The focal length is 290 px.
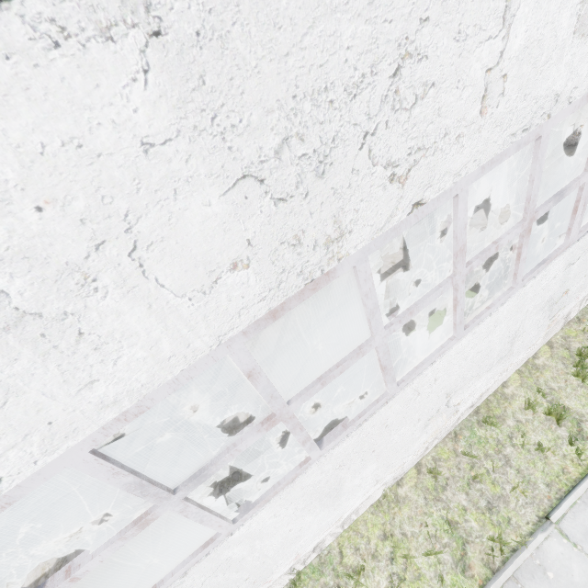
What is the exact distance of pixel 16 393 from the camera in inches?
65.2

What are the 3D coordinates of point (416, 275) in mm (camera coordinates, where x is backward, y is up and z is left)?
(-9219, 591, -3846)

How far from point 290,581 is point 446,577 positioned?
2.44 metres

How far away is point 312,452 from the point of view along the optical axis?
364cm

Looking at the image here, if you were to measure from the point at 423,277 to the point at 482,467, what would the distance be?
5.23m

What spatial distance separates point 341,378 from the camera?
7492mm

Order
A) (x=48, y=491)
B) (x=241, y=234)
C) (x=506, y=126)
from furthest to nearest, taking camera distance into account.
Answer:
1. (x=48, y=491)
2. (x=506, y=126)
3. (x=241, y=234)

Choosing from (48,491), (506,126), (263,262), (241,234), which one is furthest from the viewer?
(48,491)

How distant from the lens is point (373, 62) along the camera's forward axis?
1.84 meters

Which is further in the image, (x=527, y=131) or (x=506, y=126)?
(x=527, y=131)

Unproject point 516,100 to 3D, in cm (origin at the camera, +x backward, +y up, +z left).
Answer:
(-264, 174, -200)

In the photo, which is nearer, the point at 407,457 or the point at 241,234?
the point at 241,234

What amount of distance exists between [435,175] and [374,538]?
587 centimetres

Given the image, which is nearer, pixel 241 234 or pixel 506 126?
pixel 241 234

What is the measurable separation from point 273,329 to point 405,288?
14.2 feet

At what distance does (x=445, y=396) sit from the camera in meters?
4.92

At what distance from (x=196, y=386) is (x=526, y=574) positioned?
8017 mm

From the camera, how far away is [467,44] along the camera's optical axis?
2125 mm

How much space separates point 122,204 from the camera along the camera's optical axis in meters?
1.51

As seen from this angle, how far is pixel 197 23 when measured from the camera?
53.3 inches

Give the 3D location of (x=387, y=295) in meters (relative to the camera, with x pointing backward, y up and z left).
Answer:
(-9.02, -0.04, -2.86)

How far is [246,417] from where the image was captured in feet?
24.9

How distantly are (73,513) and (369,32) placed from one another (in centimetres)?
1073
